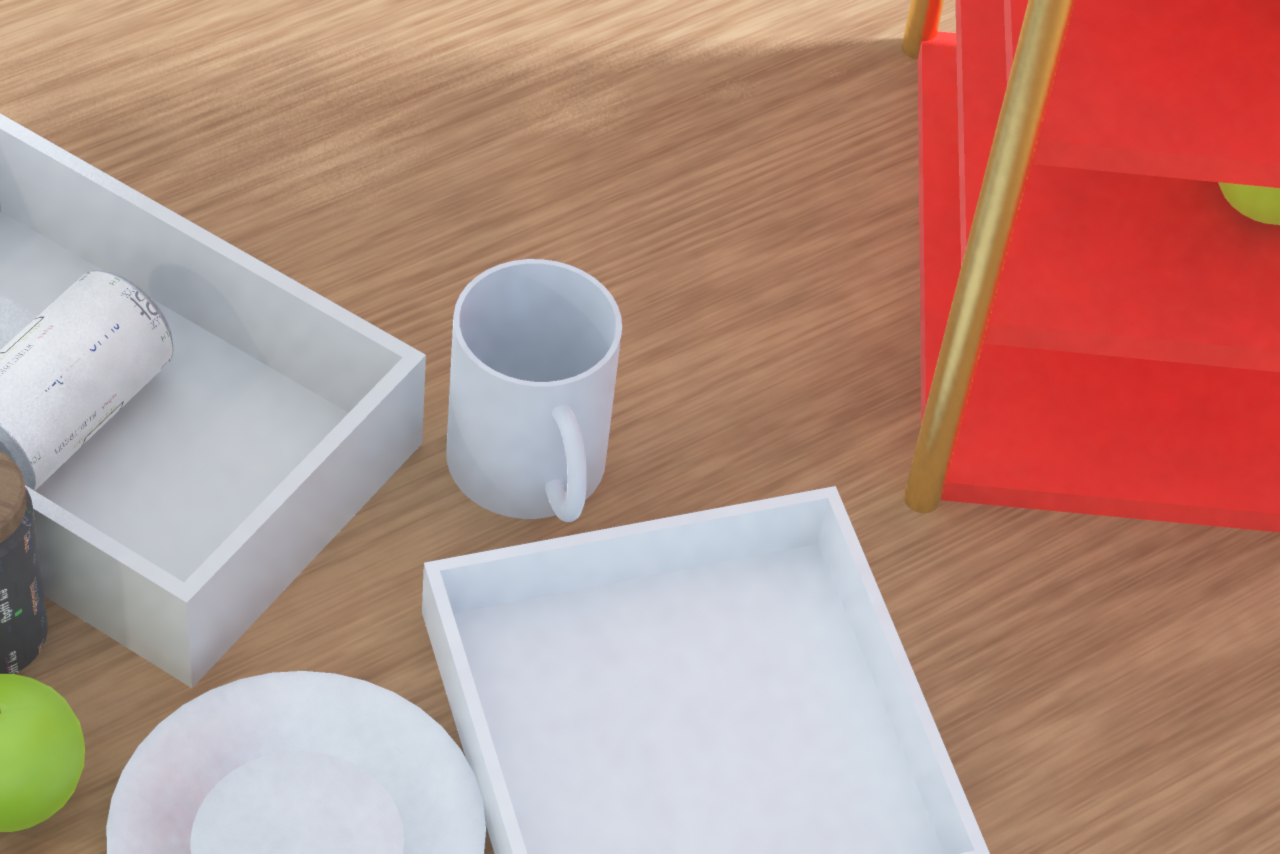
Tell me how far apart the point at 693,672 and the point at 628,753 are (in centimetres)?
6.2

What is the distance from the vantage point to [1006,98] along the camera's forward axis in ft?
4.473

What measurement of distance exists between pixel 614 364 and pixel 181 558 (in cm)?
25.0

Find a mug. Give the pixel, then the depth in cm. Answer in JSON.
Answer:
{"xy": [530, 423], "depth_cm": 150.9}

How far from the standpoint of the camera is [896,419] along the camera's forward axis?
163.9 cm

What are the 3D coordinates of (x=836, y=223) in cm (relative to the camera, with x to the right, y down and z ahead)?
(11.7, -12.1, 173.0)

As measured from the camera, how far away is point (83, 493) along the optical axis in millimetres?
1554

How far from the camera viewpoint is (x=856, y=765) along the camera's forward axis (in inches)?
58.54

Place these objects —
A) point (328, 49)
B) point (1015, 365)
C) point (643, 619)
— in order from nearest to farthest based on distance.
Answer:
point (643, 619) → point (1015, 365) → point (328, 49)

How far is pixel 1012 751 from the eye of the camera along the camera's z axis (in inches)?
59.22

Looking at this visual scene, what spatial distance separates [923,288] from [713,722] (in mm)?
325

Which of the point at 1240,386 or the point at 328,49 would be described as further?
the point at 328,49

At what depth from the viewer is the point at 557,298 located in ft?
5.113

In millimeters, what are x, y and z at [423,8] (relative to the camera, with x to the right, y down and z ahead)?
(-135, -261, 1817)

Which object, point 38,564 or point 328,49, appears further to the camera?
point 328,49

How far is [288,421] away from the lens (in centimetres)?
159.7

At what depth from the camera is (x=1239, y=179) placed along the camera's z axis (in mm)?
1400

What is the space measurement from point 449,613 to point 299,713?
9.0 cm
